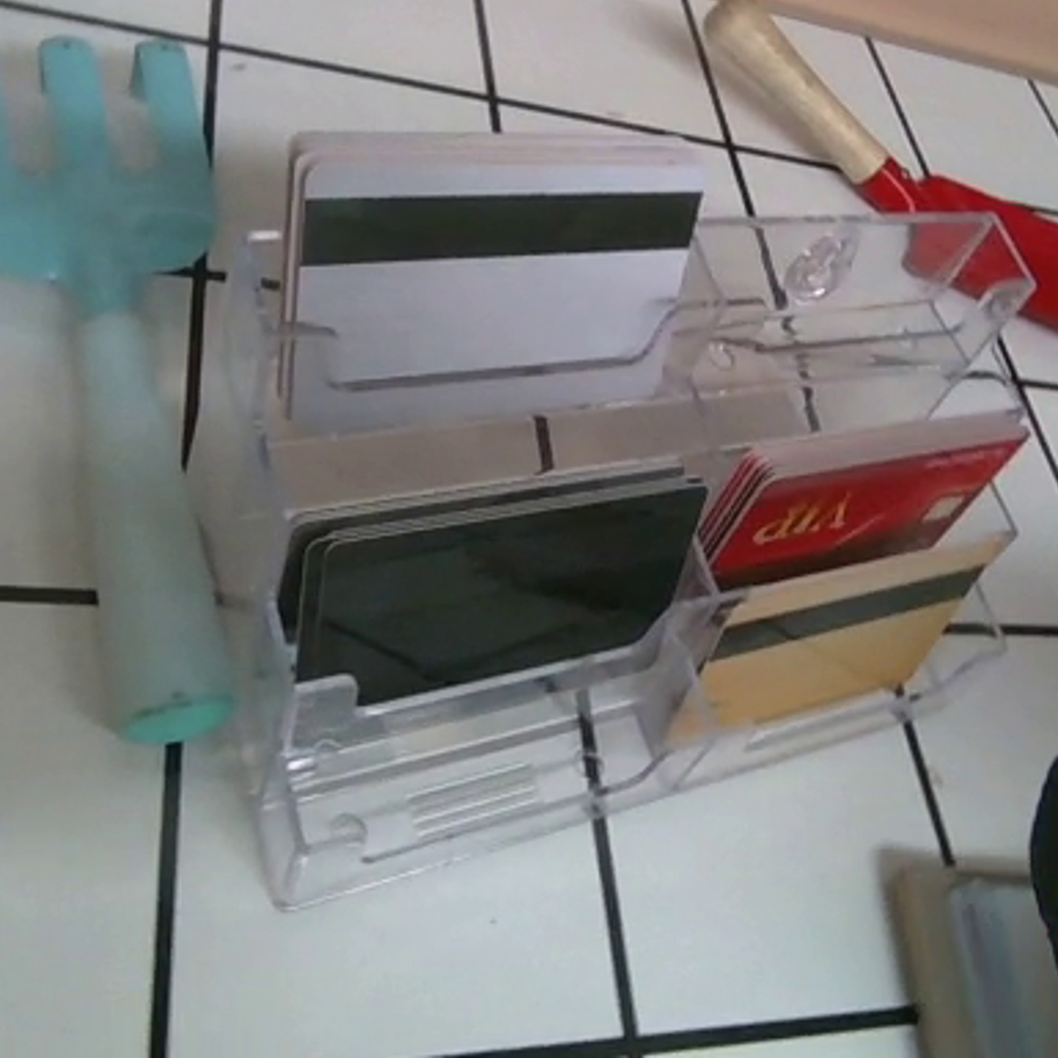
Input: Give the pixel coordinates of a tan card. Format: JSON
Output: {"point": [831, 633]}
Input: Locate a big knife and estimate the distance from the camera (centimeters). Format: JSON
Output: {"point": null, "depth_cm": null}
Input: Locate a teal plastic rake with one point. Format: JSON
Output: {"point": [133, 430]}
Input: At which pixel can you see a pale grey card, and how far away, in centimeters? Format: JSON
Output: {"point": [487, 273], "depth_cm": 21.0}
